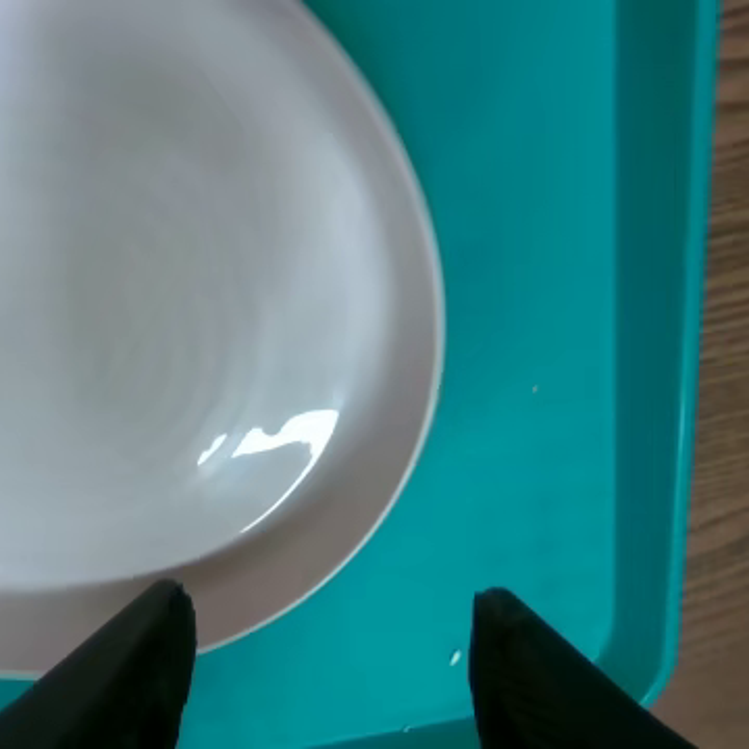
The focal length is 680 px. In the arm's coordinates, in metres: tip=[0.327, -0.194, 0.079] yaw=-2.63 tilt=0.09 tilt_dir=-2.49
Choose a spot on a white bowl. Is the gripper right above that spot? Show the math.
White bowl: pixel (57, 319)
Spot straight below the gripper: (301, 375)
Offset right in the picture ~ -0.056 m
Offset up in the picture ~ 0.017 m
Picture right, in the arm's axes = (cos(yaw), sin(yaw)) = (cos(-2.63), sin(-2.63)) = (-0.872, -0.490)
Picture up, in the arm's axes = (-sin(yaw), cos(yaw)) = (0.490, -0.872)
Move = offset right * picture right + offset up * picture up = -0.056 * (-0.872, -0.490) + 0.017 * (0.490, -0.872) = (0.057, 0.013) m
Goal = tip + move = (0.327, -0.194) + (0.057, 0.013) = (0.384, -0.181) m
Length of the move = sqrt(0.057**2 + 0.013**2) = 0.058 m
Lined up (within 0.02 m)? 0.058 >= 0.02, so no
